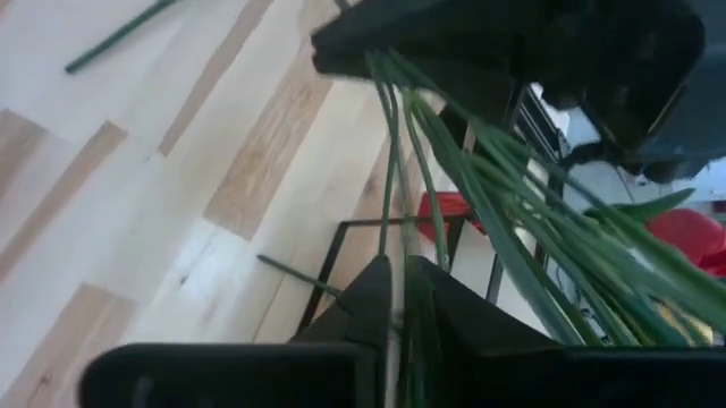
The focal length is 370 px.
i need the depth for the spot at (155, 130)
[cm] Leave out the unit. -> 27.1
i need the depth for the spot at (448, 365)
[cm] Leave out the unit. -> 7.1
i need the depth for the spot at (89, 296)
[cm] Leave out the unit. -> 23.8
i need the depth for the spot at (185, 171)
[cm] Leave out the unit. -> 28.2
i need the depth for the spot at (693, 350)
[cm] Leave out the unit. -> 3.6
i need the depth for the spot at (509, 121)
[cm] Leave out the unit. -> 16.0
